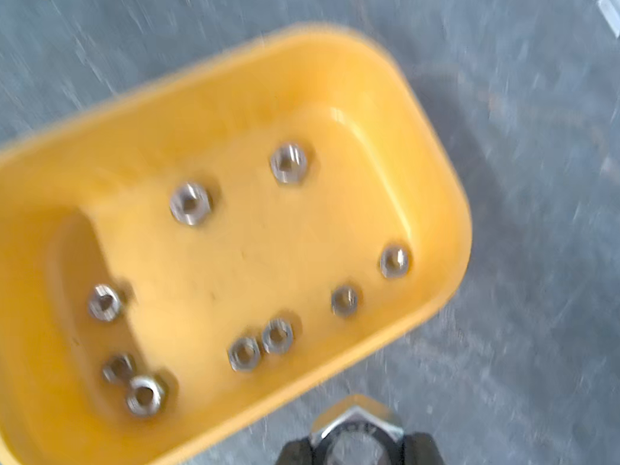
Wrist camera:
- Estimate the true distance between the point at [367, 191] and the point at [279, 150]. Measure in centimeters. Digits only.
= 6.6
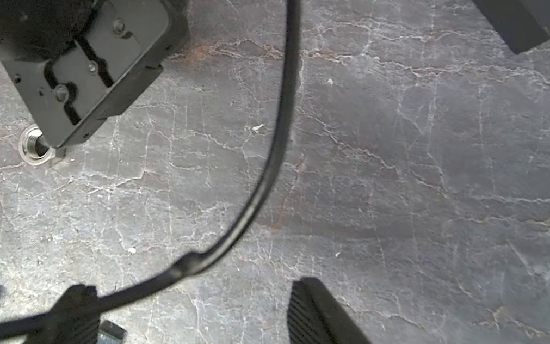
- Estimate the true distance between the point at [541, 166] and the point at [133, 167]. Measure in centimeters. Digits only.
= 21.5
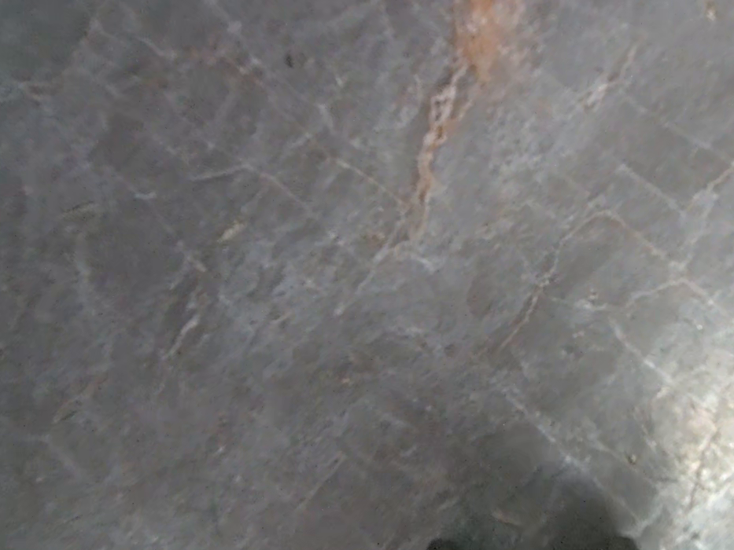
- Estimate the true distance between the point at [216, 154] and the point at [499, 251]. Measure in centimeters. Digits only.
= 4.8
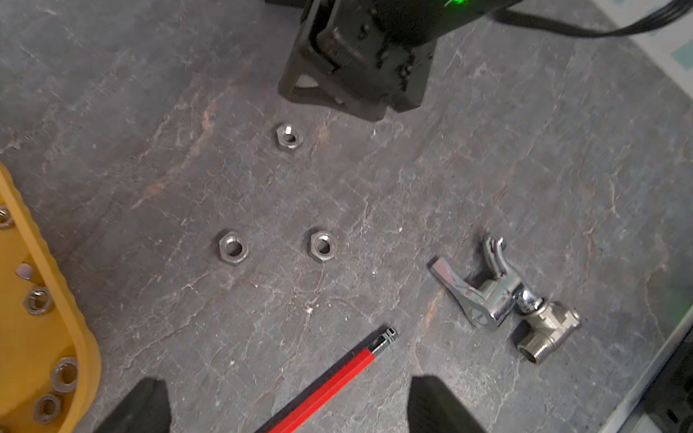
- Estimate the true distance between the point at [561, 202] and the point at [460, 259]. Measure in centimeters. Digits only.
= 13.2
